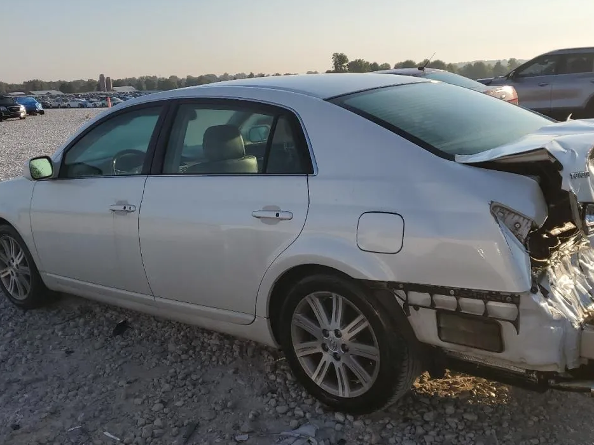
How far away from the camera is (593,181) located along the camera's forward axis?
2.78m

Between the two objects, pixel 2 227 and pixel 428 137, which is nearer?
pixel 428 137

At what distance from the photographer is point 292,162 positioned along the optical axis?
330 cm

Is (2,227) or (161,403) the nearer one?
(161,403)

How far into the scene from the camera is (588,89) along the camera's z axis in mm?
12266

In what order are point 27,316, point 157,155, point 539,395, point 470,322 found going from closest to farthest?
point 470,322 → point 539,395 → point 157,155 → point 27,316

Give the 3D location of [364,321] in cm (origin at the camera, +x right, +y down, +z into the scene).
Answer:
(33, 48, 304)

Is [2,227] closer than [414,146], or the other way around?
[414,146]

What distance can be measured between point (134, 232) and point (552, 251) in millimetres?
2427

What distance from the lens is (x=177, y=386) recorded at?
146 inches

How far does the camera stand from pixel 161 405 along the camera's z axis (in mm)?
3511

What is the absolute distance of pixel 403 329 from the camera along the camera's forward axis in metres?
2.91

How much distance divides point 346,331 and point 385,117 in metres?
1.09

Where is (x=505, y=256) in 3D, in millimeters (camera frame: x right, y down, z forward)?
(855, 140, 2555)

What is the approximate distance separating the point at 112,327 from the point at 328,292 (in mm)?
2163

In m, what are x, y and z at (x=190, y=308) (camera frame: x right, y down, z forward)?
(-0.64, 0.52, 3.79)

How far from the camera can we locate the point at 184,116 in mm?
3910

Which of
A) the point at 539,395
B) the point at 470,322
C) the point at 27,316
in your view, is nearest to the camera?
the point at 470,322

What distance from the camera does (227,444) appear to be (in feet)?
10.2

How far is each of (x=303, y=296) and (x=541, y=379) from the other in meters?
1.19

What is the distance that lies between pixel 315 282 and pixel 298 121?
858 mm

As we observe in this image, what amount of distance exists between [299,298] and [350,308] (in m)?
0.29

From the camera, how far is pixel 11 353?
14.0 ft
